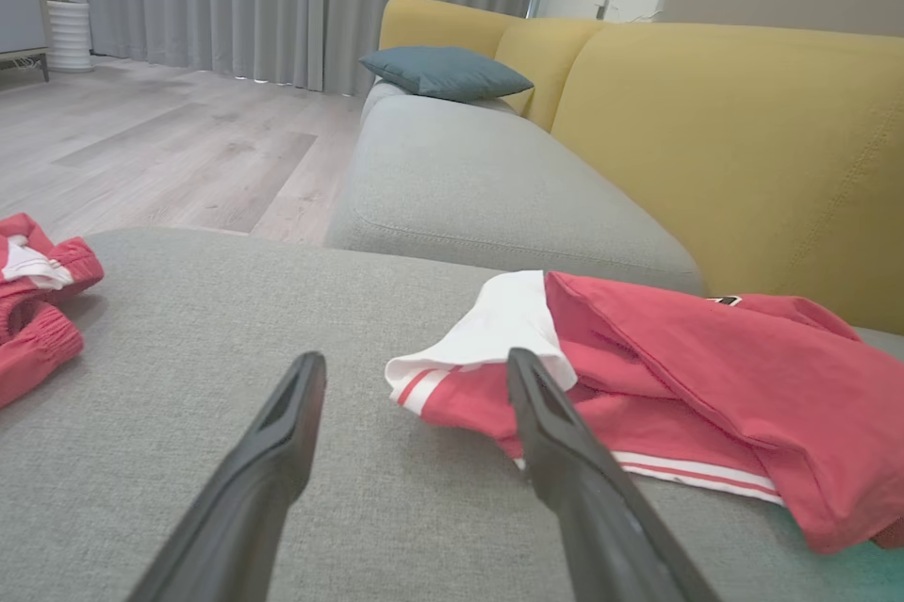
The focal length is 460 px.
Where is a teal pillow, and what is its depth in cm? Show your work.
Location: (452, 74)
Edges: (372, 71), (523, 76)
Apparent size = √((523 - 372)² + (76 - 71)²) = 151 px
Actual size ≈ 55.3 cm
Depth = focal length × actual size / apparent size = 460 × 55.3 / 151 = 168.5 cm
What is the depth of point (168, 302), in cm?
32.3
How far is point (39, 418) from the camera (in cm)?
22.5
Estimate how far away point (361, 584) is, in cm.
18.5
